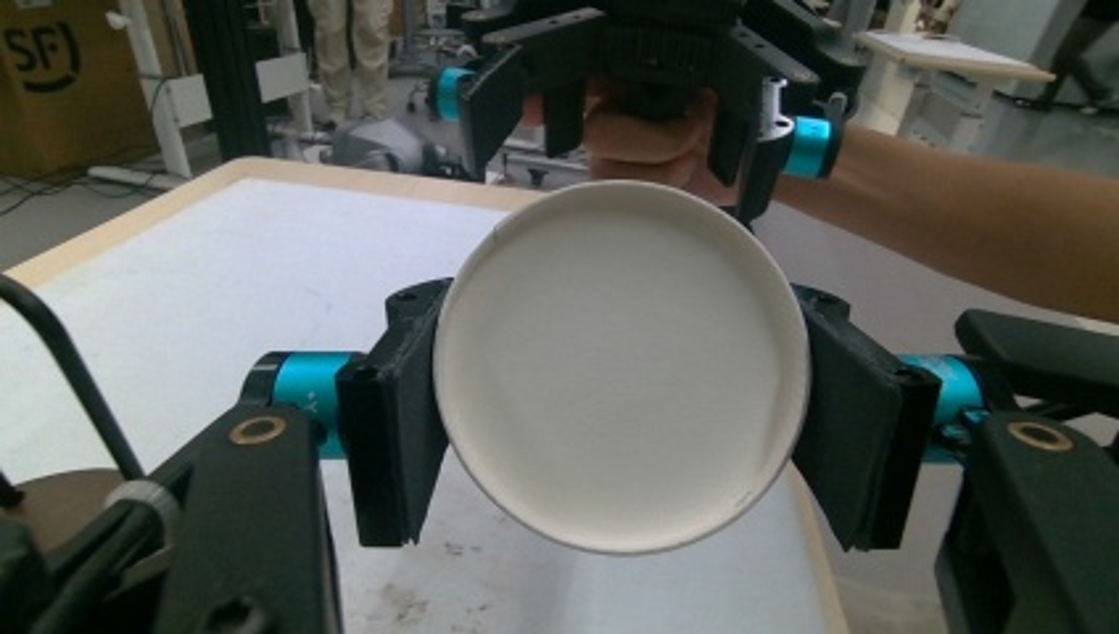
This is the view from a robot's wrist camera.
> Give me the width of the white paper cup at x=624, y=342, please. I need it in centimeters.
Probably around 5.3 centimeters.
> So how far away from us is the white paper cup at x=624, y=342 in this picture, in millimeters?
About 84 millimeters.
